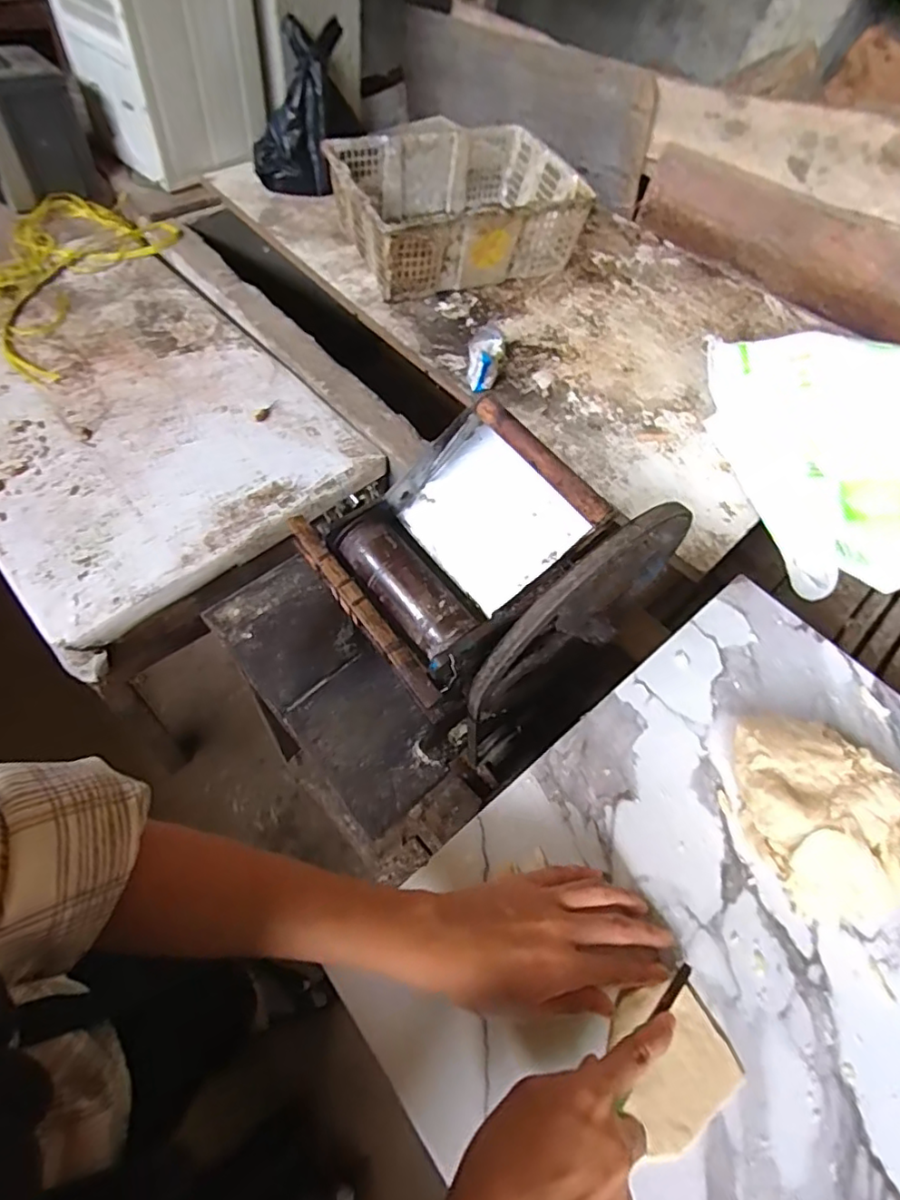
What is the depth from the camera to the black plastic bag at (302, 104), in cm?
132.2
